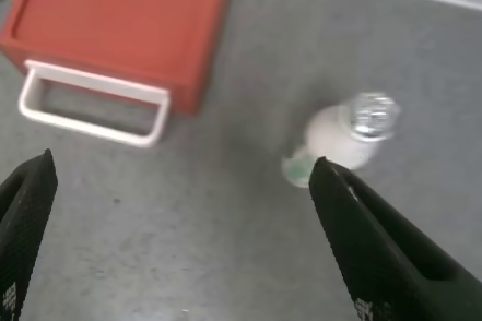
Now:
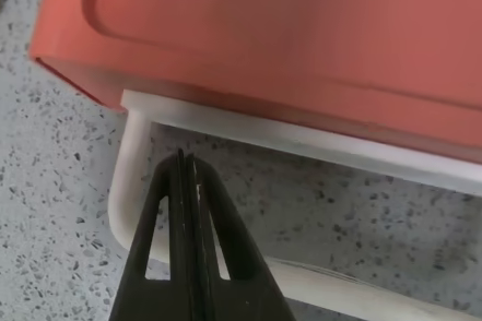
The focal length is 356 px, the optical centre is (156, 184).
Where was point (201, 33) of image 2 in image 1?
[42, 40]
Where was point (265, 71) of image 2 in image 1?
[56, 49]
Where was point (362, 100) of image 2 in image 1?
[78, 56]
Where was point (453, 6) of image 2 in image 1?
[102, 36]
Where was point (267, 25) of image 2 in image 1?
[59, 39]
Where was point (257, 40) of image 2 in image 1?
[56, 42]
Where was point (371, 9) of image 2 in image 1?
[84, 35]
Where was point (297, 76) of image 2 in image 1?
[63, 50]
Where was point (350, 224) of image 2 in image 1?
[121, 124]
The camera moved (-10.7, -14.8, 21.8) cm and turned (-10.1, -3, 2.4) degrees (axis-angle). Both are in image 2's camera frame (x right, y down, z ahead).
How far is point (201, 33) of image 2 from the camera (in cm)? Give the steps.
Match in image 1: (42, 40)
Lens distortion: small
Corrected for the turn = (42, 40) rotated by (10.1, 3, -2.4) degrees = (45, -31)
Disparity in x = 45 - 201 = -156 px
Pixels from centre = 45 - 156 = -111 px
Depth = (focal length * move right - pixels from centre * move ahead) / disparity = (356 * (-10.7) - (-111) * 21.8) / (-156) = (-3809.2 - (-2419.8)) / (-156) = -1389.4 / (-156) = 8.9 cm
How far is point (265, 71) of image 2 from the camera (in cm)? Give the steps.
Match in image 1: (56, 49)
Lens distortion: small
Corrected for the turn = (56, 49) rotated by (10.1, 3, -2.4) degrees = (61, -22)
Disparity in x = 61 - 265 = -204 px
Pixels from centre = 61 - 156 = -95 px
Depth = (focal length * move right - pixels from centre * move ahead) / disparity = (356 * (-10.7) - (-95) * 21.8) / (-204) = (-3809.2 - (-2071)) / (-204) = -1738.2 / (-204) = 8.5 cm
